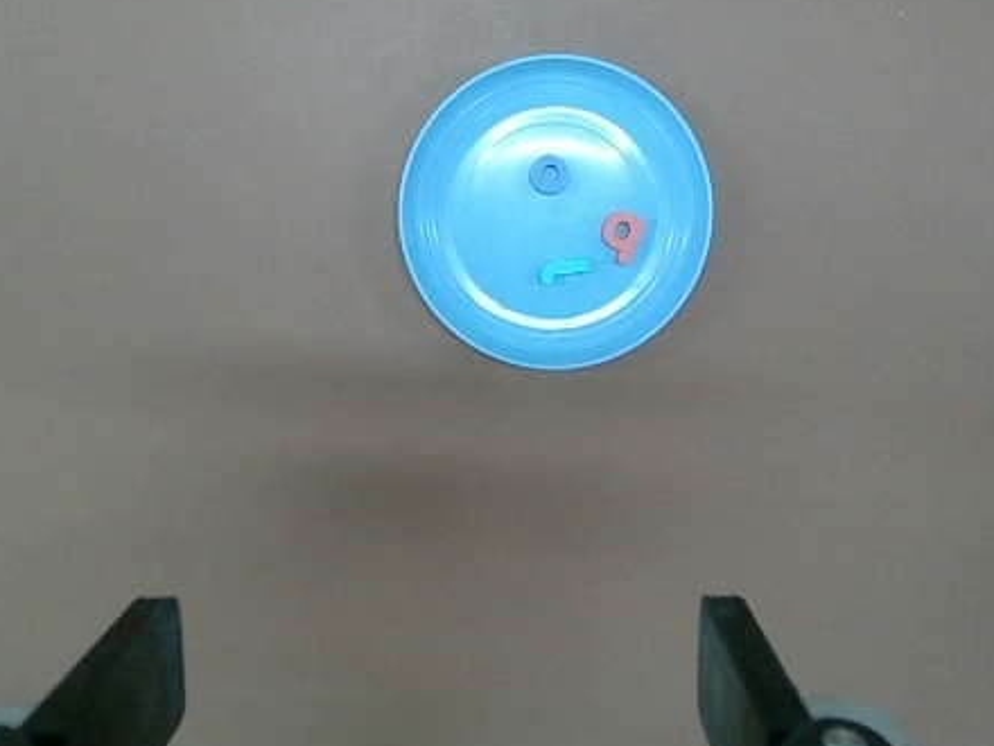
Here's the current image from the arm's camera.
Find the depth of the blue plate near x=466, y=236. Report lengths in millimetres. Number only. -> 570
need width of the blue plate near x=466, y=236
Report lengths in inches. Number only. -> 7.8
